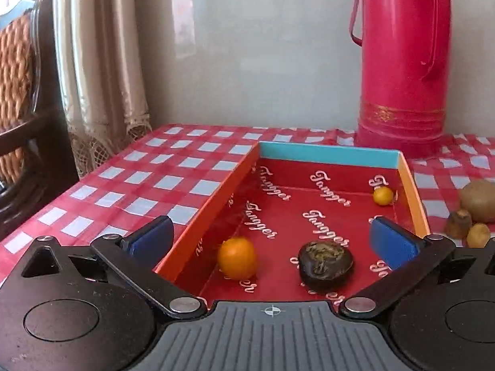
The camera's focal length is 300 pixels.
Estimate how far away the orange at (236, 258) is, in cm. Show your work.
True size ≈ 3.1 cm
Opposite edges: (217, 258), (257, 258)
Size in the image = 257 - 217 = 40 px
Depth = focal length * true size / size in the image = 300 * 3.1 / 40 = 23.2 cm
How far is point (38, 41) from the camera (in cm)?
53.5
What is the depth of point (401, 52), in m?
0.368
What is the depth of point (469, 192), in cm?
26.6
